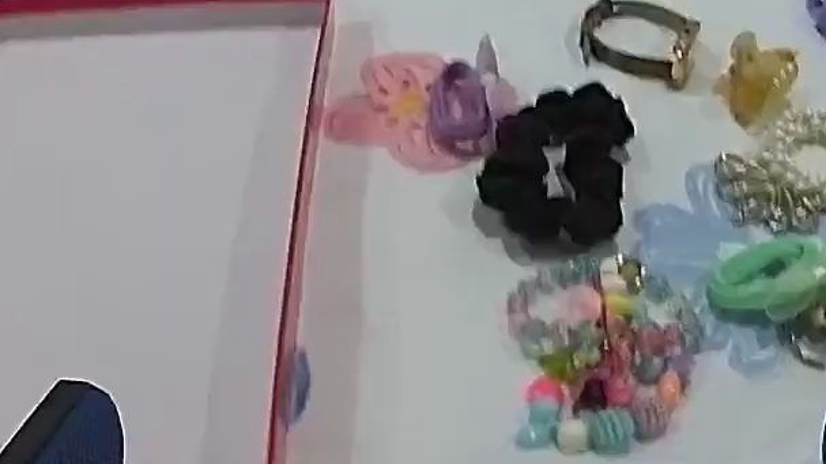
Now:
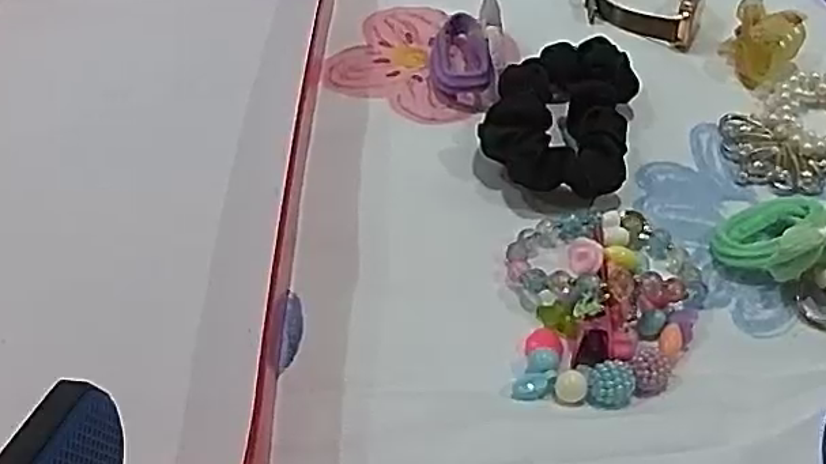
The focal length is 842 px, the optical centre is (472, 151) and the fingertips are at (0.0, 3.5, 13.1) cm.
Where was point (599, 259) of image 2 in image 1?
[597, 307]
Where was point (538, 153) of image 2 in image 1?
[536, 202]
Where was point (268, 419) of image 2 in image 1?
out of view
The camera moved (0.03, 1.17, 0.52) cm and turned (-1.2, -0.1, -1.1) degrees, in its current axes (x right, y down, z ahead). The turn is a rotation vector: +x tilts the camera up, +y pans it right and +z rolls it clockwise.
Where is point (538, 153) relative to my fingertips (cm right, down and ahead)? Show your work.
Same point in image 1: (536, 202)
Lens distortion: small
Without the rotation = (536, 202) rotated by (1.2, 0.1, 1.1) degrees = (537, 186)
Shift in y = 186 - 153 = 33 px
Pixels from centre = 186 - 151 = 35 px
Depth = (focal length * move down - pixels from centre * move ahead) / shift = (842 * 1.17 - 35 * 0.52) / 33 = (985.14 - 18.2) / 33 = 966.94 / 33 = 29.3 cm
Right of the camera = (x - centre x) * depth / focal length = (538 - 472) * 29.3 / 842 = 2.3 cm
Down from the camera = (y - centre y) * depth / focal length = (153 - 151) * 29.3 / 842 = 0.1 cm
Offset = (right, down, depth) - fingertips = (2.3, 0.1, 29.3) - (0.0, 3.5, 13.1) = (2.3, -3.4, 16.2) cm
Between the fingers? no
